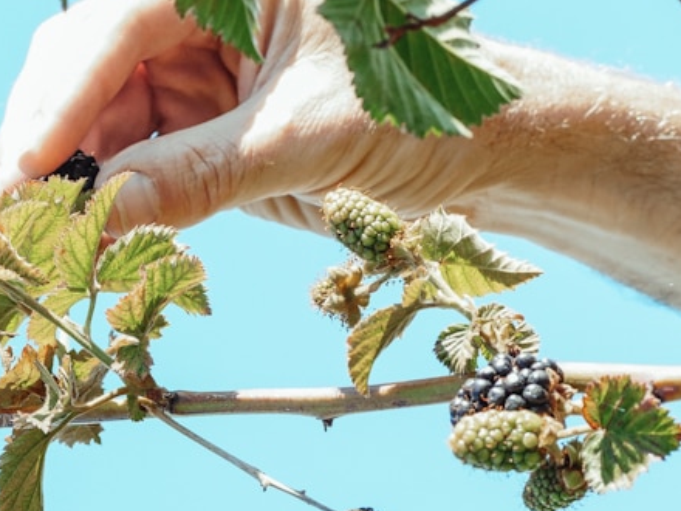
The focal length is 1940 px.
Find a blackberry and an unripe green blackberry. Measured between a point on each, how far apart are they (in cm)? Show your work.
Blackberry: pixel (509, 386), depth ≈ 40.9 cm
Unripe green blackberry: pixel (503, 438), depth ≈ 39.9 cm
Difference in the image plane ≈ 1.0 cm
Depth difference = 40.9 - 39.9 = 1.0 cm
Distance = sqrt(difference in the image plane^2 + depth difference^2) = sqrt(1.0^2 + 1.0^2) = 1.4 cm
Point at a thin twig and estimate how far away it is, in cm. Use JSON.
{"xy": [240, 463], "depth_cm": 47.8}
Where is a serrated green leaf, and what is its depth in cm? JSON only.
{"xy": [417, 58], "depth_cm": 38.2}
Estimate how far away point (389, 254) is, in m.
0.48
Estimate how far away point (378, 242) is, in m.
0.48
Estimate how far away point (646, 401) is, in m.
0.40
